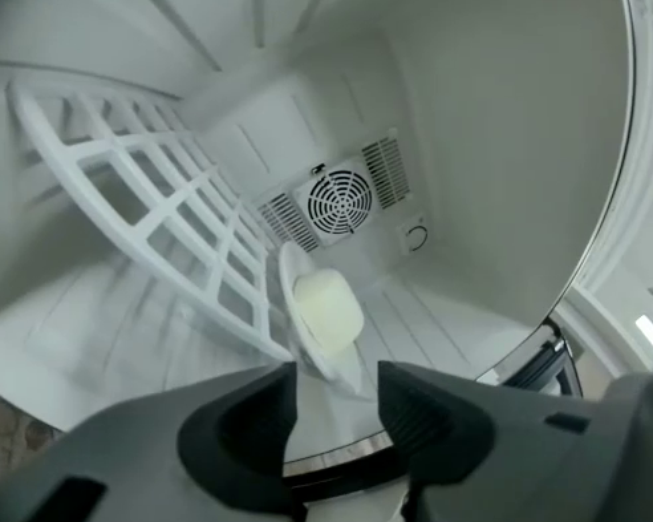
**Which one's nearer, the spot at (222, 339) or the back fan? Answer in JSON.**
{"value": "back fan"}

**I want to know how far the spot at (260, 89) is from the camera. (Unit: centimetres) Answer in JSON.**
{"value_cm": 15.1}

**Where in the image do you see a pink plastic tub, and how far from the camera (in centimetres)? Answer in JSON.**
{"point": null, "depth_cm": null}

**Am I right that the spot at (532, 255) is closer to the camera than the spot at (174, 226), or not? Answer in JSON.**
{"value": false}

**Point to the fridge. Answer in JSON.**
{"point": [506, 126]}

